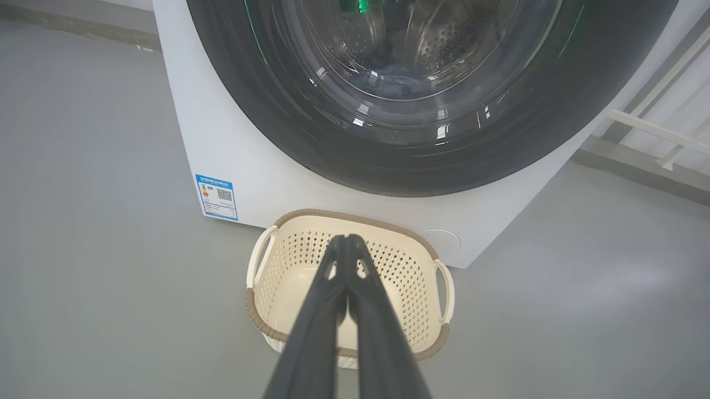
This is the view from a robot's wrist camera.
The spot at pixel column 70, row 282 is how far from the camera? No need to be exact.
Roughly 44 cm.
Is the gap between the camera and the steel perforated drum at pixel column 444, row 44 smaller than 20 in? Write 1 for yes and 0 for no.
1
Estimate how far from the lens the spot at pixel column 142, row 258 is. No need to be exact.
Roughly 49 cm.
